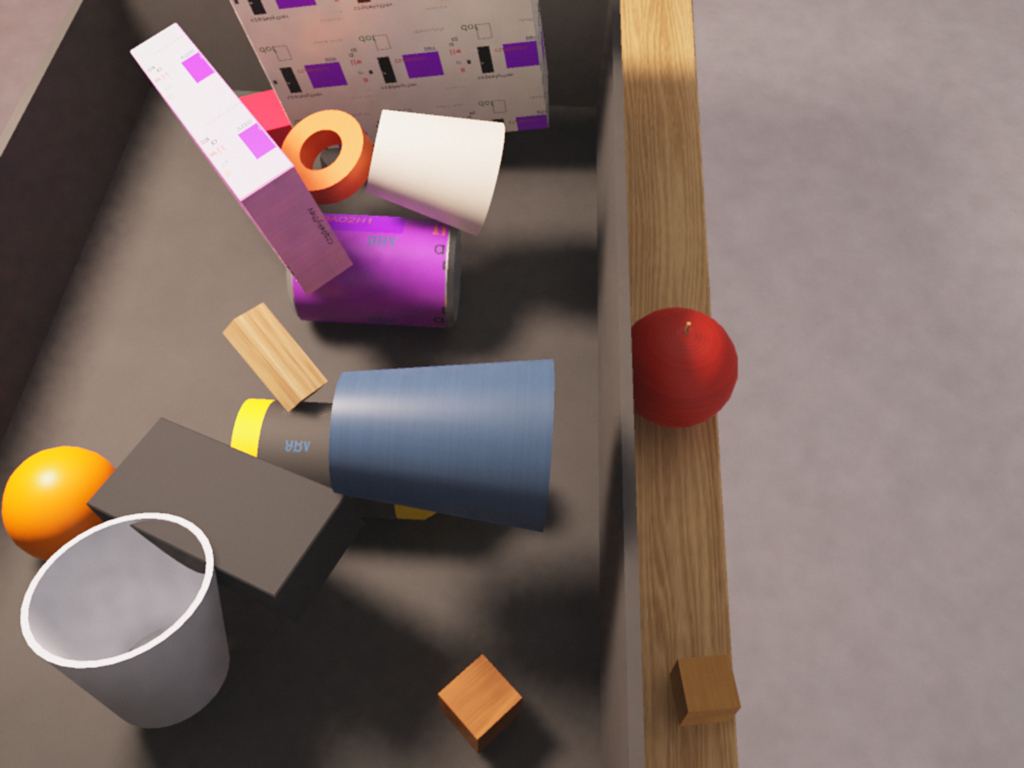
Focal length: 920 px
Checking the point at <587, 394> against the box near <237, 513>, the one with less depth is the box near <237, 513>.
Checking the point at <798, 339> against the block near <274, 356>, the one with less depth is the block near <274, 356>.
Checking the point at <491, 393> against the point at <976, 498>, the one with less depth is the point at <491, 393>.
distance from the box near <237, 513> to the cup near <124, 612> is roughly 9.3 cm
